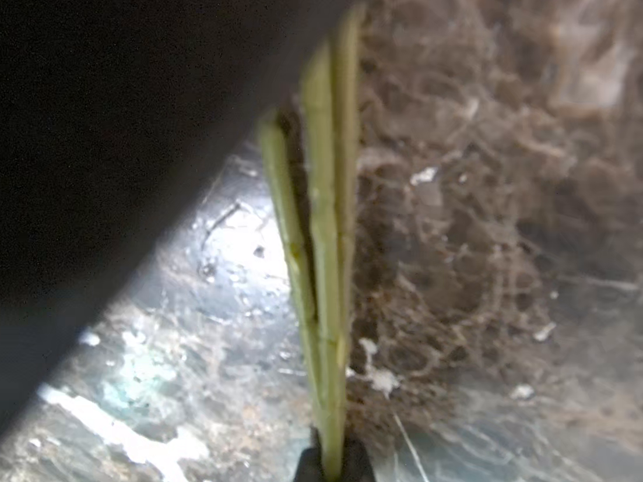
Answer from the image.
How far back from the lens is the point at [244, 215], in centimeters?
7.9 cm
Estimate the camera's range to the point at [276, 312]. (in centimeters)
8.6 cm
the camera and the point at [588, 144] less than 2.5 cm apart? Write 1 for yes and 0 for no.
0
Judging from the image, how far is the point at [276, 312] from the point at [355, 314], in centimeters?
1.7 cm
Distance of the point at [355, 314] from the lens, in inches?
3.2 in
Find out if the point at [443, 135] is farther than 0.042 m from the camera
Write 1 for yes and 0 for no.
1
